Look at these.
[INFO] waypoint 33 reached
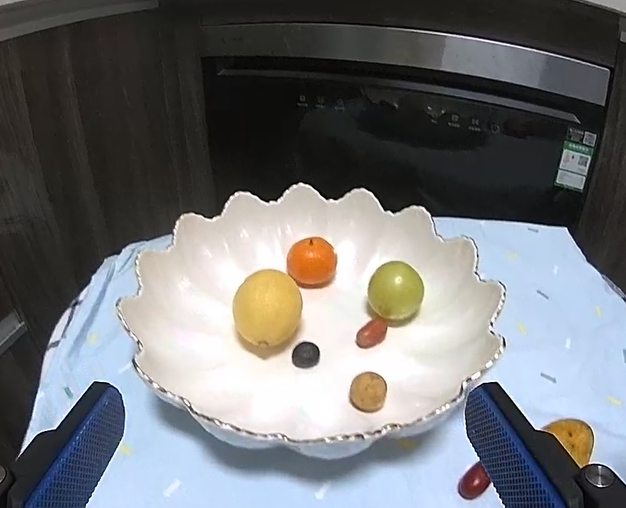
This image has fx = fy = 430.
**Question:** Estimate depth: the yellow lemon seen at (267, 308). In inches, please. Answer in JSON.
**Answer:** {"estimate_in": 12.1}

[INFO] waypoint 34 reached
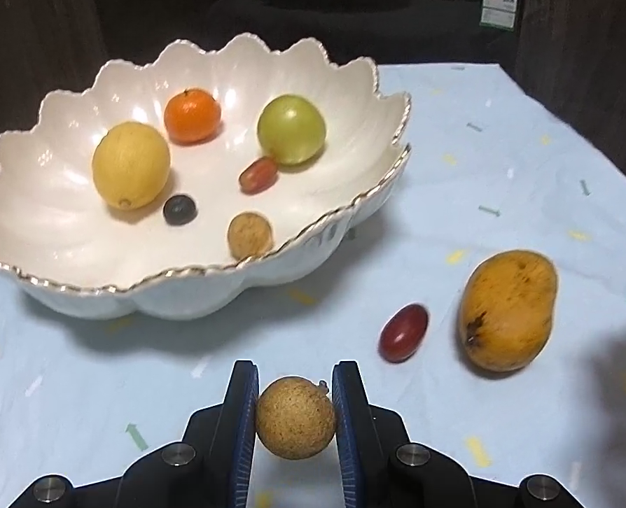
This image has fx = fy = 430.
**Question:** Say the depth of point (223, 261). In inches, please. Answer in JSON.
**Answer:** {"estimate_in": 9.4}

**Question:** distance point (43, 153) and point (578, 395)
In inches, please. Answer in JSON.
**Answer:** {"estimate_in": 14.8}

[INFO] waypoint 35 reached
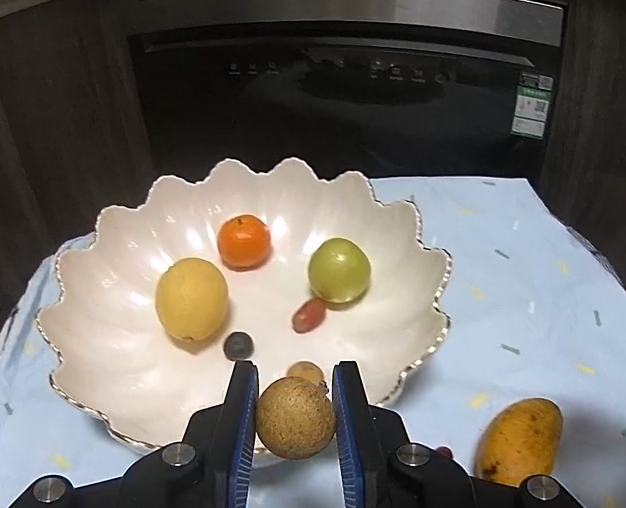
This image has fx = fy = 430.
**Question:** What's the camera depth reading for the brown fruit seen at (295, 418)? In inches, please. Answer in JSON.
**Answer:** {"estimate_in": 4.0}

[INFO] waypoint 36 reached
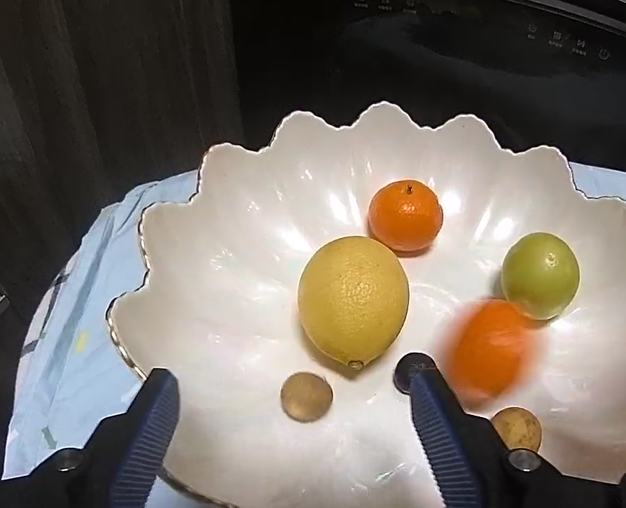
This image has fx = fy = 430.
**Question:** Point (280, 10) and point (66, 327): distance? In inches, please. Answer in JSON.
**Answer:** {"estimate_in": 16.7}

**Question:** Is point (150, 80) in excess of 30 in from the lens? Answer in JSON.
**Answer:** {"estimate": false}

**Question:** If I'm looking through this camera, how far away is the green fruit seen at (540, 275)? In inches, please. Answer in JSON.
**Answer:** {"estimate_in": 8.1}

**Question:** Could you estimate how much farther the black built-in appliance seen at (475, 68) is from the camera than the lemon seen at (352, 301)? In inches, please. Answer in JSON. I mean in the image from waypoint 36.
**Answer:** {"estimate_in": 9.3}

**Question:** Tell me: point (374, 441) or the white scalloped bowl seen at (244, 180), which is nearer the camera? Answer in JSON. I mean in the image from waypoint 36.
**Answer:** {"estimate": "point (374, 441)"}

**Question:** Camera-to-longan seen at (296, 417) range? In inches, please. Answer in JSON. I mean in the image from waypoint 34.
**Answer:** {"estimate_in": 4.0}

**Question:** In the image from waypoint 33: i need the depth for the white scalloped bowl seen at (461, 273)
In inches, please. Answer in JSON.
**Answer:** {"estimate_in": 13.6}

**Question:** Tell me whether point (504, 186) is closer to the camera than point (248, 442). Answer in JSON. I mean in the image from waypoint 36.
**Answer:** {"estimate": false}

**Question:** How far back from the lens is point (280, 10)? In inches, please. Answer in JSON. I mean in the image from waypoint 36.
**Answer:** {"estimate_in": 18.0}

